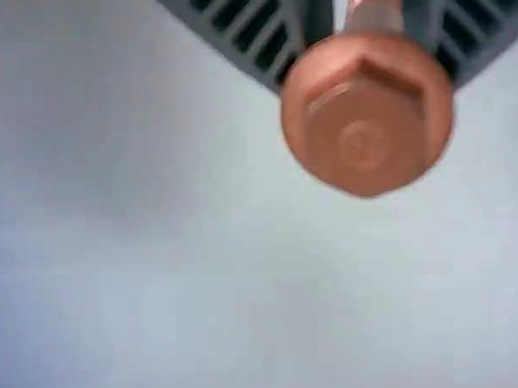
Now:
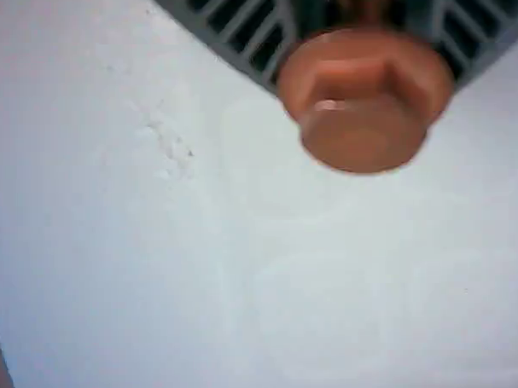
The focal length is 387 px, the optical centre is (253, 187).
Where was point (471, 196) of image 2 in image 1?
out of view
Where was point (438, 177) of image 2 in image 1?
out of view
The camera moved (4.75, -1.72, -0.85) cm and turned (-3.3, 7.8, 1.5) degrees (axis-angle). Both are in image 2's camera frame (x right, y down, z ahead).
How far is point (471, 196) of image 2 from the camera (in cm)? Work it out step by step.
Match in image 1: out of view, so can't triangulate
Estimated depth ≈ 28.7 cm
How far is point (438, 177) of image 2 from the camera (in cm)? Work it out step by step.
Match in image 1: out of view, so can't triangulate
Estimated depth ≈ 28.5 cm
